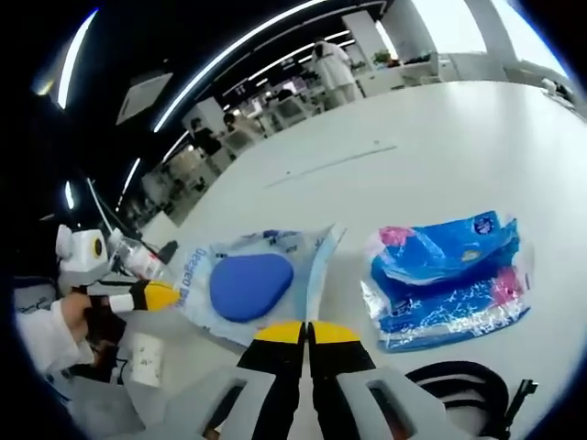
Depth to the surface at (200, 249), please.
Looks like 22.9 cm.
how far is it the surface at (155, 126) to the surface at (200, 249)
509.7 cm
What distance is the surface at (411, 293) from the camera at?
That's 11.8 cm.
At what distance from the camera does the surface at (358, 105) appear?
It's about 63.2 cm away.
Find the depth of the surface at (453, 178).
Looks like 18.2 cm.
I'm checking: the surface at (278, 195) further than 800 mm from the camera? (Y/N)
N
